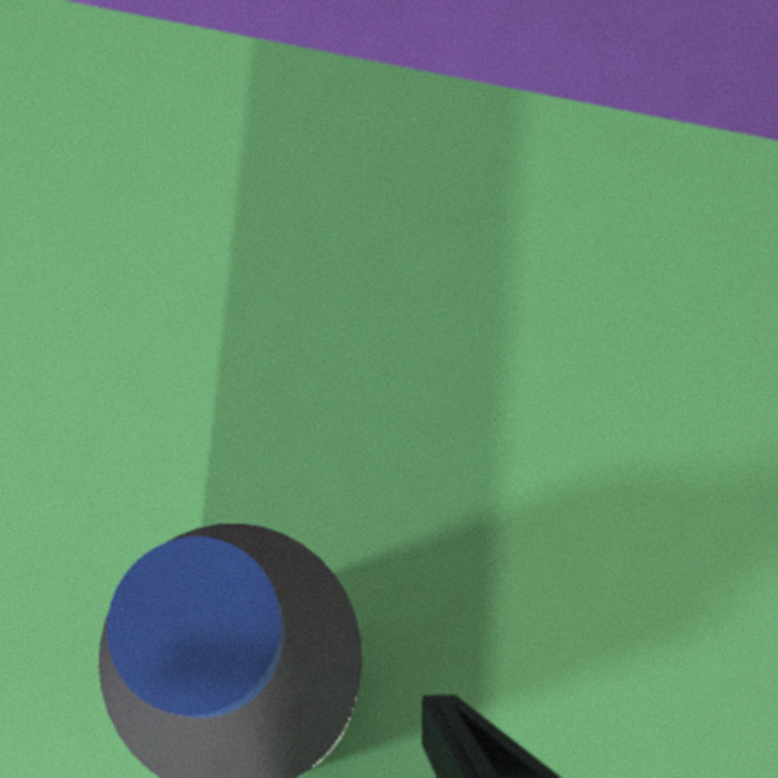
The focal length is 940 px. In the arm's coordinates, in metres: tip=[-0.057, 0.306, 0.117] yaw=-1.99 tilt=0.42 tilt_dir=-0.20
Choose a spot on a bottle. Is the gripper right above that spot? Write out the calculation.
Bottle: pixel (226, 650)
Where the gripper would land: (217, 729)
Error right in the picture ~ 0.005 m
Error up in the picture ~ 0.012 m
Picture right, in the arm's axes = (cos(yaw), sin(yaw)) = (cos(-1.99), sin(-1.99)) = (-0.407, -0.913)
Picture up, in the arm's axes = (-sin(yaw), cos(yaw)) = (0.913, -0.407)
Move = error right * picture right + error up * picture up = 0.005 * (-0.407, -0.913) + 0.012 * (0.913, -0.407) = (0.009, -0.009) m
New position = tip + move = (-0.057, 0.306) + (0.009, -0.009) = (-0.048, 0.297) m
Length of the move = sqrt(0.009**2 + (-0.009)**2) = 0.013 m
Lined up (within 0.02 m)? 0.013 < 0.02, so yes
